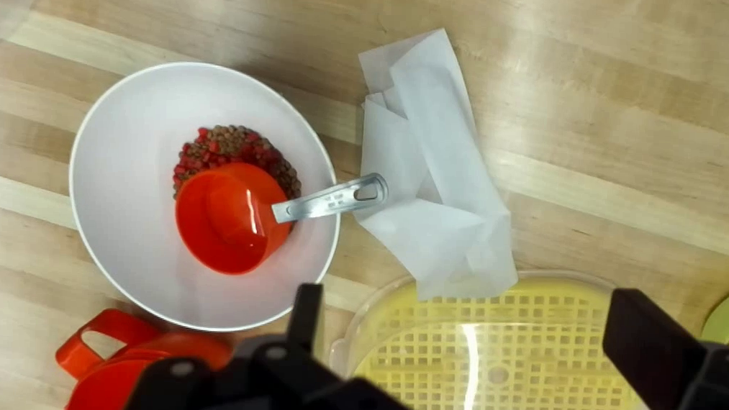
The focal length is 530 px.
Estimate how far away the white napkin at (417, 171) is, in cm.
37.0
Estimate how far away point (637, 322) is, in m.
0.142
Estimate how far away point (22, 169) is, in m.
0.413
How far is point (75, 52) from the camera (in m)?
0.379
